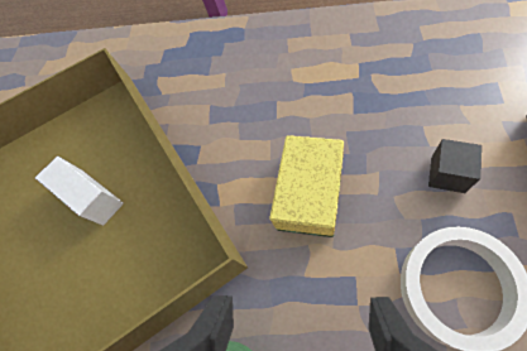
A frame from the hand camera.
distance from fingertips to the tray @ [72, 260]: 31.5 cm
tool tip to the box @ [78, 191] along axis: 20.3 cm
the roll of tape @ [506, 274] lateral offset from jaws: 17.2 cm to the right
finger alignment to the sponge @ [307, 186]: 0.4 cm to the right, 0.0 cm up
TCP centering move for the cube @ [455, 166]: 13.9 cm to the right, 1.9 cm up
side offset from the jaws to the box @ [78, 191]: 21.8 cm to the left
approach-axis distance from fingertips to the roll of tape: 14.9 cm
